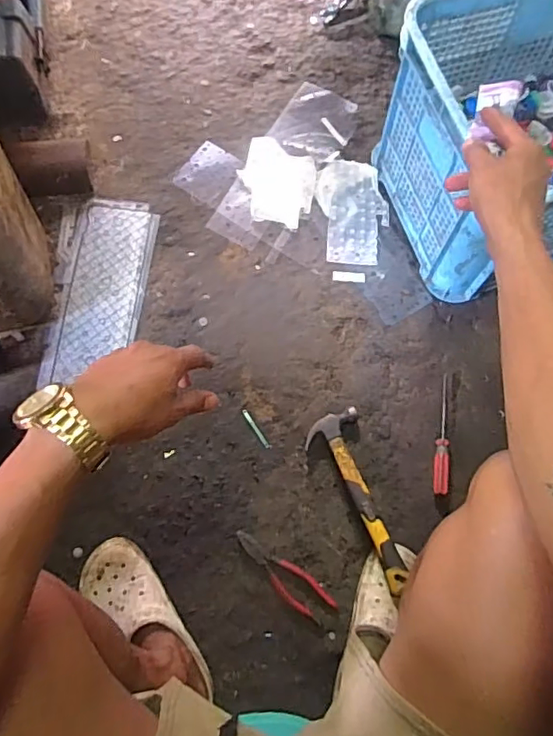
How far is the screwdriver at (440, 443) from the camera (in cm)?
87.5
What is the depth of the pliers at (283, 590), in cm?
81.7
